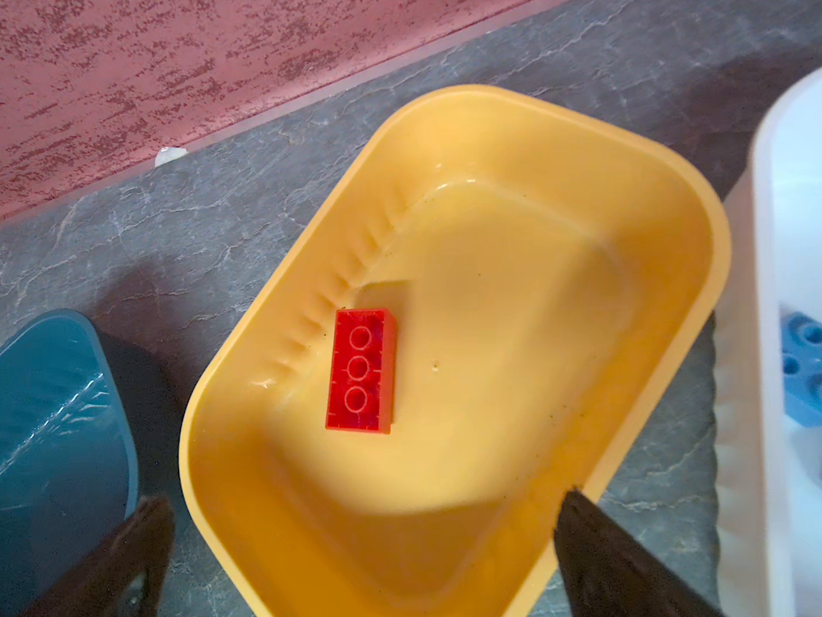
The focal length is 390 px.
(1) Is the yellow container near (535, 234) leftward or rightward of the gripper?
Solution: right
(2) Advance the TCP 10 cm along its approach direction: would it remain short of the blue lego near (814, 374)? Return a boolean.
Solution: false
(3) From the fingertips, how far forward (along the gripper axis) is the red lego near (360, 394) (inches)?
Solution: roughly 4.3 in
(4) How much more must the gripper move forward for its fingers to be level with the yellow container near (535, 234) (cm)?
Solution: roughly 15.8 cm
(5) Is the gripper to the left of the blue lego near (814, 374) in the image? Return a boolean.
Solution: true
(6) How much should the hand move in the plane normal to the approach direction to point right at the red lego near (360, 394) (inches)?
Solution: right 0.1 in, down 2.2 in
